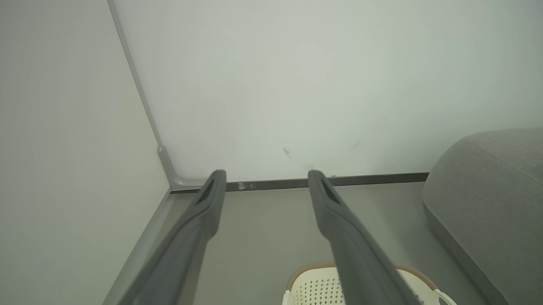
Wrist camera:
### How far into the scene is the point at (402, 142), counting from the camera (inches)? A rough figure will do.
33

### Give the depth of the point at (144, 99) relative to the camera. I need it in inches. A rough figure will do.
29

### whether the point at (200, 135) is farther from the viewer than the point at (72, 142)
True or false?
True

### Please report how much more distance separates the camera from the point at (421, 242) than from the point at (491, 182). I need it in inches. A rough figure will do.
9

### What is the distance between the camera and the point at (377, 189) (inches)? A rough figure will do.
35

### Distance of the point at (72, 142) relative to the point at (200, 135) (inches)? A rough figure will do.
16

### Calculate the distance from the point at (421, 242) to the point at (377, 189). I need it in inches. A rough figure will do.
11

